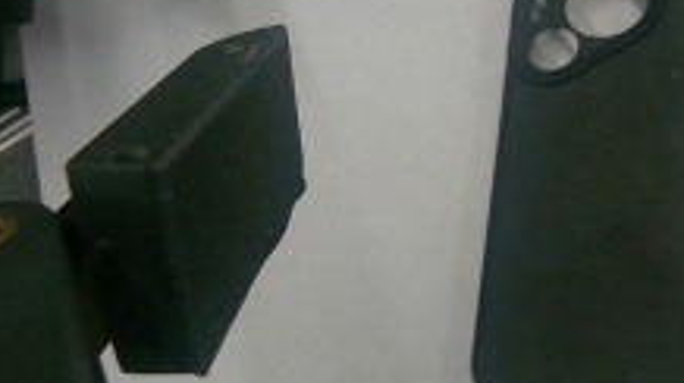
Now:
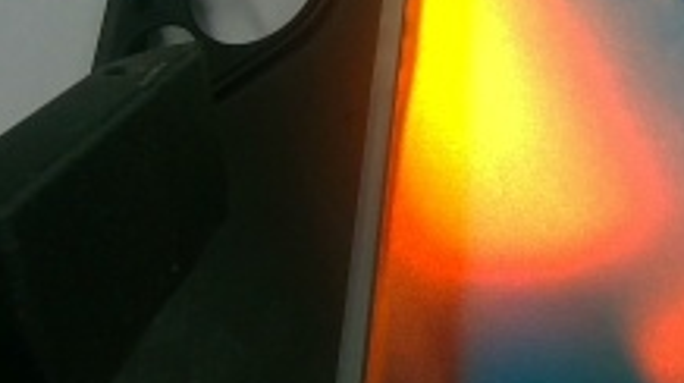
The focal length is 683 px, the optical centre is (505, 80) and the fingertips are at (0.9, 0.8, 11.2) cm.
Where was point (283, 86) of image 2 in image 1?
[632, 60]
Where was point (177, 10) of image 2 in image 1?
[558, 19]
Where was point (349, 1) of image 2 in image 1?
[668, 16]
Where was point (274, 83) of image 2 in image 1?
[626, 58]
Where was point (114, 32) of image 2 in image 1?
[521, 31]
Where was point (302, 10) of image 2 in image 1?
[641, 20]
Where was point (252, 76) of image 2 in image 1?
[612, 54]
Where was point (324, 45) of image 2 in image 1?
[654, 39]
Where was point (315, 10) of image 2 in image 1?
[649, 20]
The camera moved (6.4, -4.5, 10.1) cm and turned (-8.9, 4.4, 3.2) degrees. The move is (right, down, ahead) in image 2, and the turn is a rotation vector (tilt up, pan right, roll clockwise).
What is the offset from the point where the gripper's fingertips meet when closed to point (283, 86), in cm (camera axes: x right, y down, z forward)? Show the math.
In image 1: (632, 60)
Lens distortion: small
Corrected for the turn = (632, 60) rotated by (8.9, -4.4, -3.2) degrees = (576, -52)
Disparity in x = 576 − 283 = 293 px
Pixels from centre = 576 − 505 = 71 px
Depth = (focal length × move right − pixels from centre × move ahead) ÷ disparity = (683 × 6.4 − 71 × 10.1) ÷ 293 = (4371.2 − 717.1) ÷ 293 = 3654.1 ÷ 293 = 12.5 cm
Right of the camera = (x − centre x) × depth ÷ focal length = (283 − 505) × 12.5 ÷ 683 = -4.1 cm
Down from the camera = (y − centre y) × depth ÷ focal length = (86 − 80) × 12.5 ÷ 683 = 0.1 cm
From the fingertips = (right, down, depth) − fingertips = (-4.1, 0.1, 12.5) − (0.9, 0.8, 11.2) = (-5.0, -0.7, 1.3) cm
Is that point where the fingertips would close? maybe
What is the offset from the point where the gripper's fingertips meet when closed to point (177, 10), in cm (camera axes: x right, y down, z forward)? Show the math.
In image 1: (558, 19)
Lens distortion: small
Corrected for the turn = (558, 19) rotated by (8.9, -4.4, -3.2) degrees = (499, -91)
Disparity in x = 499 − 177 = 322 px
Pixels from centre = 499 − 505 = -6 px
Depth = (focal length × move right − pixels from centre × move ahead) ÷ disparity = (683 × 6.4 − (-6) × 10.1) ÷ 322 = (4371.2 − (-60.6)) ÷ 322 = 4431.8 ÷ 322 = 13.8 cm
Right of the camera = (x − centre x) × depth ÷ focal length = (177 − 505) × 13.8 ÷ 683 = -6.6 cm
Down from the camera = (y − centre y) × depth ÷ focal length = (10 − 80) × 13.8 ÷ 683 = -1.4 cm
From the fingertips = (right, down, depth) − fingertips = (-6.6, -1.4, 13.8) − (0.9, 0.8, 11.2) = (-7.5, -2.2, 2.6) cm
Is that point where the fingertips would close? no
